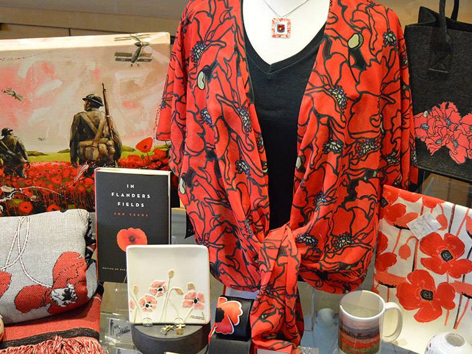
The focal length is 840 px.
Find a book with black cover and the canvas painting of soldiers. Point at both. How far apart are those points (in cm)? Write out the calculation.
Book with black cover: pixel (128, 215), depth ≈ 181.8 cm
Canvas painting of soldiers: pixel (48, 115), depth ≈ 194.8 cm
Gap in the image plane ≈ 30.8 cm
Depth gap = 194.8 − 181.8 = 13.0 cm
Total distance = √(gap in the image plane² + depth gap²) = √(30.8² + 13.0²) = 33.4 cm
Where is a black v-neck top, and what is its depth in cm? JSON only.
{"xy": [281, 118], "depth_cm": 162.5}
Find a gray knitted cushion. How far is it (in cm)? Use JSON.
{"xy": [27, 263], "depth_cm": 177.9}
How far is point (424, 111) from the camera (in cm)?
186.3
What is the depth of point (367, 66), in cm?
160.4
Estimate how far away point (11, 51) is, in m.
1.87
